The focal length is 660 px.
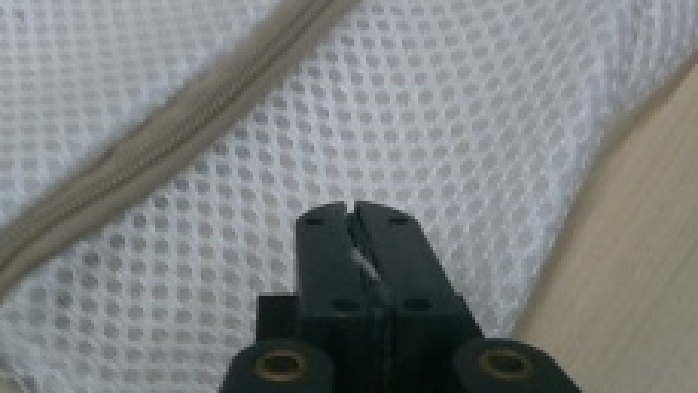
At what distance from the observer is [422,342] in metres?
0.07

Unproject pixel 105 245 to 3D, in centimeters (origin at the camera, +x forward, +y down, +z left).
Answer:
(10.3, 0.8, 3.9)

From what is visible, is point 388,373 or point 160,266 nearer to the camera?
point 388,373

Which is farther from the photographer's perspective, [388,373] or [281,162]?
[281,162]

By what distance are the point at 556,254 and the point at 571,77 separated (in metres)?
0.04

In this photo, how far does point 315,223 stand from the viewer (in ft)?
0.32

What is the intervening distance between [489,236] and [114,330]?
5.9cm

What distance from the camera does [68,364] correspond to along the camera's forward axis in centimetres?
9.6

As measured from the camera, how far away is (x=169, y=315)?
97 millimetres

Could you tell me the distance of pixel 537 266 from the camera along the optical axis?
10.7 centimetres

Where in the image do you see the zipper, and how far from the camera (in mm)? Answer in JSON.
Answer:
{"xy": [263, 77], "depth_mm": 125}

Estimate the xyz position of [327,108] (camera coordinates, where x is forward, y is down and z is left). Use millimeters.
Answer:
(121, -16, 4)

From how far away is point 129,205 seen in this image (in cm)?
11.2

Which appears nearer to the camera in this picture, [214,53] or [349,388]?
[349,388]

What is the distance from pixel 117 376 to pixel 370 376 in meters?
0.04

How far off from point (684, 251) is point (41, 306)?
0.11m

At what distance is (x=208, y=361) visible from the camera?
0.309 ft

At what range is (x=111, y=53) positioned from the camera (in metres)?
0.14
